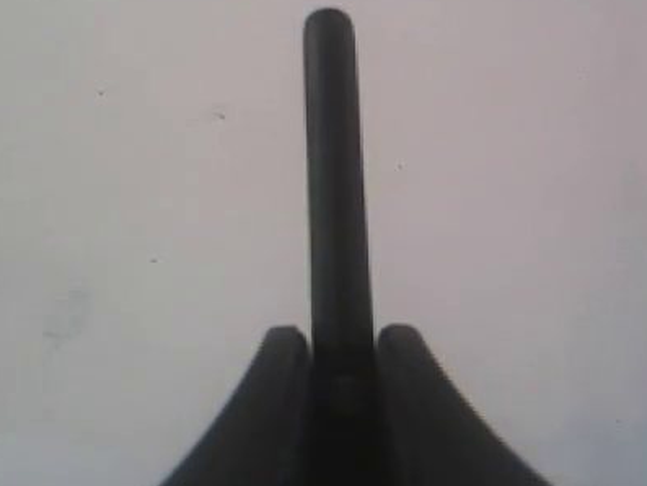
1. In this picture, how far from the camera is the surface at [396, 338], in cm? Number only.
11.4
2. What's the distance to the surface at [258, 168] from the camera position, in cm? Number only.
29.6
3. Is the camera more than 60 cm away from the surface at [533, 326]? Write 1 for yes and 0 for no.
0
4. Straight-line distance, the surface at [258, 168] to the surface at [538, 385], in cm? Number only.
12.3
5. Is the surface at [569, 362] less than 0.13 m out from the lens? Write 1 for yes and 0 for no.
0
